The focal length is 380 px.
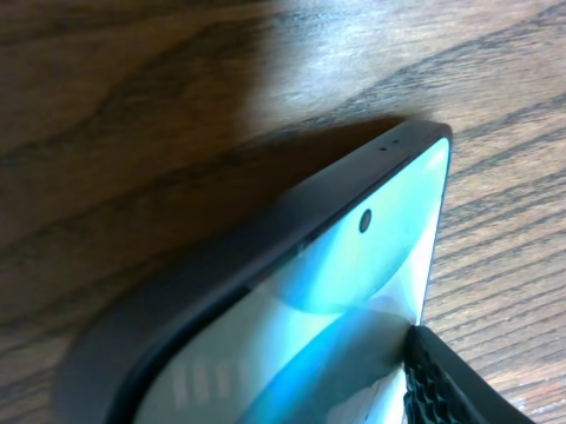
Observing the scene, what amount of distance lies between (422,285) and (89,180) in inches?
2.90

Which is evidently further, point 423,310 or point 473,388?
point 423,310

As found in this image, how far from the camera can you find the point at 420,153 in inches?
2.80

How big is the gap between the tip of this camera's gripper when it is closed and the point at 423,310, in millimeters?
36

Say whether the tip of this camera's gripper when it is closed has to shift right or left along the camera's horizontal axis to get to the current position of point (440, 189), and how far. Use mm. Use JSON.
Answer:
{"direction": "right", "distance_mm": 27}

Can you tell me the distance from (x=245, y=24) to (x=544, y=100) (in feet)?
0.219

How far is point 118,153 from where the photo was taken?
2.80 inches

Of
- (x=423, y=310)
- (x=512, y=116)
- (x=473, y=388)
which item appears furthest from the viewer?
(x=423, y=310)

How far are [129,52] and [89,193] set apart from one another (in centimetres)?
2.7

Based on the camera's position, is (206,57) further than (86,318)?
No

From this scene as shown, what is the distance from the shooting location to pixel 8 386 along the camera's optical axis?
0.304ft

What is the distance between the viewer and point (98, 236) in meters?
0.078

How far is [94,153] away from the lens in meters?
0.070

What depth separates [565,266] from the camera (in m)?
0.109

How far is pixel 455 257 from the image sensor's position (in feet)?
0.323

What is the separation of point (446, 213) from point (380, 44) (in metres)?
0.044

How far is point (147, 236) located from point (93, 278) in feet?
0.049

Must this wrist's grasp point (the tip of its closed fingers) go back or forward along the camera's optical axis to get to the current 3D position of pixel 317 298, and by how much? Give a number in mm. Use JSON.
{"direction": "back", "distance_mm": 29}

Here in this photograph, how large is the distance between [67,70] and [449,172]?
0.254 feet

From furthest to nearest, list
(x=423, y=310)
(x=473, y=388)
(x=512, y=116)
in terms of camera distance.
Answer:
(x=423, y=310) > (x=512, y=116) > (x=473, y=388)

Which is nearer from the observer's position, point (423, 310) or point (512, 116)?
point (512, 116)

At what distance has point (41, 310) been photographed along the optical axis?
84mm

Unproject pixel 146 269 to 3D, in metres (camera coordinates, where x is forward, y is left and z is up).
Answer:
(0.083, 0.029, -0.012)

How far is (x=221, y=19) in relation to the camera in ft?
0.209

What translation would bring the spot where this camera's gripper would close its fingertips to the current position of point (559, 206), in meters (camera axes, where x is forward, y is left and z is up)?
(0.002, -0.068, 0.035)

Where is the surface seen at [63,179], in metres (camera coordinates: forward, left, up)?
(0.072, 0.039, 0.006)

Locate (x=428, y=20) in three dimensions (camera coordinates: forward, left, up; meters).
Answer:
(0.069, -0.027, 0.036)
